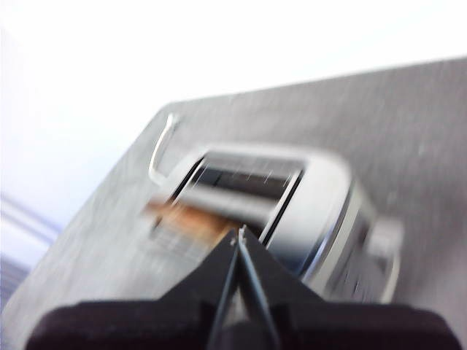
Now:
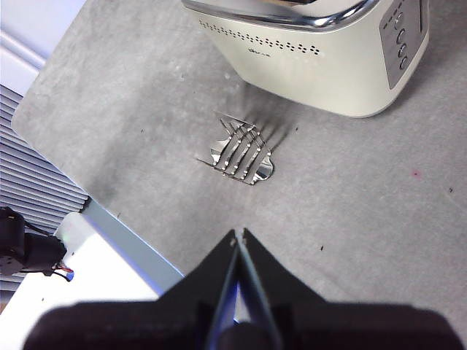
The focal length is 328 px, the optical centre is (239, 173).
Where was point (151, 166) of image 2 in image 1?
out of view
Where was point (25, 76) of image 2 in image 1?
[35, 253]
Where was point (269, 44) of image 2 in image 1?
hidden
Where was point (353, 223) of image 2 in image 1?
out of view
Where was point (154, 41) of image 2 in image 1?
[142, 237]
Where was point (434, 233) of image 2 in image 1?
out of view
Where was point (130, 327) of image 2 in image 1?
on the gripper
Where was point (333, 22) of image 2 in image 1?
hidden
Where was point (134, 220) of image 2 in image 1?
out of view
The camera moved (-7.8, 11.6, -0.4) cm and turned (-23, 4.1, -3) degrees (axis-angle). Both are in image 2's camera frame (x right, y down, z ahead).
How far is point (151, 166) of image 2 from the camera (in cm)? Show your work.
In image 1: out of view, so can't triangulate
Estimated depth ≈ 56.3 cm
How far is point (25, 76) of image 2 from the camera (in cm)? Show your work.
In image 1: (35, 253)
Lens distortion: small
With the camera's turn undone = (35, 253) rotated by (23, -4.1, 3) degrees = (2, 108)
Parallax in y = 108 - 76 = 32 px
Pixels from centre = 108 - 173 = -65 px
Depth = (focal length × move down - pixels from centre × move ahead) / parallax = (328 × 11.6 - (-65) × (-0.4)) / 32 = (3804.8 - 26) / 32 = 3778.8 / 32 = 118.1 cm
